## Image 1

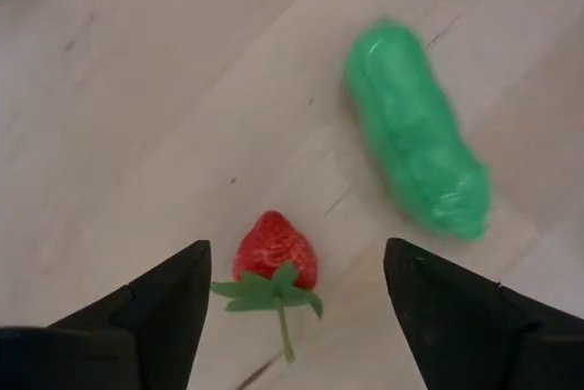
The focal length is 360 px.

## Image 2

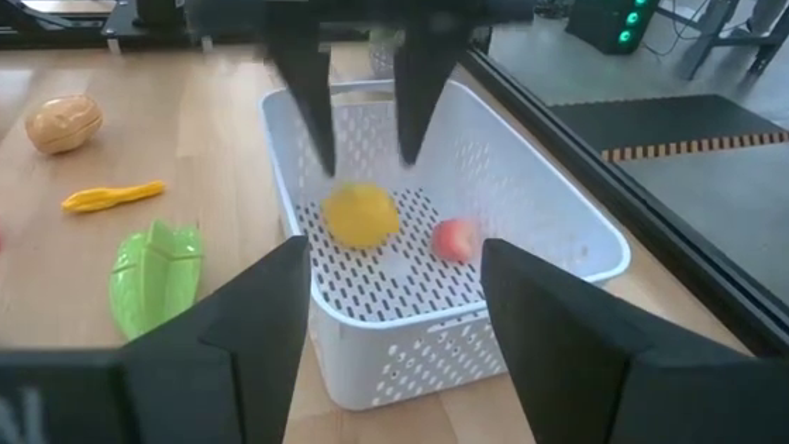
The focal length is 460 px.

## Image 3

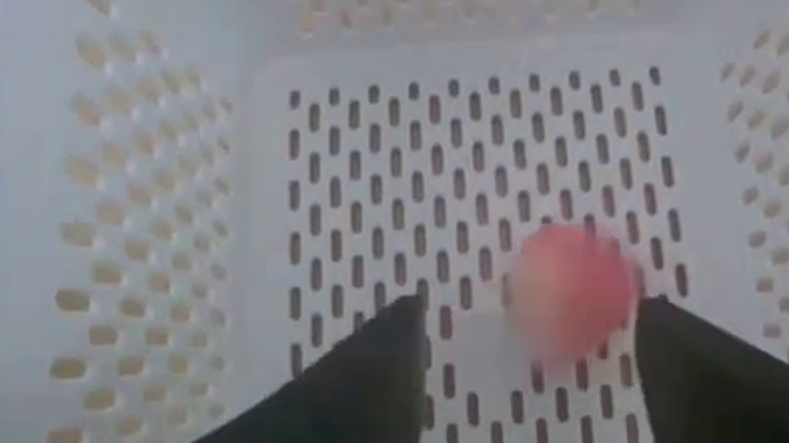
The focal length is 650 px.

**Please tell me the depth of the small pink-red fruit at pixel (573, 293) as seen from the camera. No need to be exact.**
The scene depth at the small pink-red fruit at pixel (573, 293) is 6 inches.

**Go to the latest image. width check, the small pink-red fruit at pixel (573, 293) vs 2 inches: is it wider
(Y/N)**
N

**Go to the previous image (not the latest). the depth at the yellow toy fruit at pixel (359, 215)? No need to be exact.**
In camera coordinates, the yellow toy fruit at pixel (359, 215) has a depth of 12 inches.

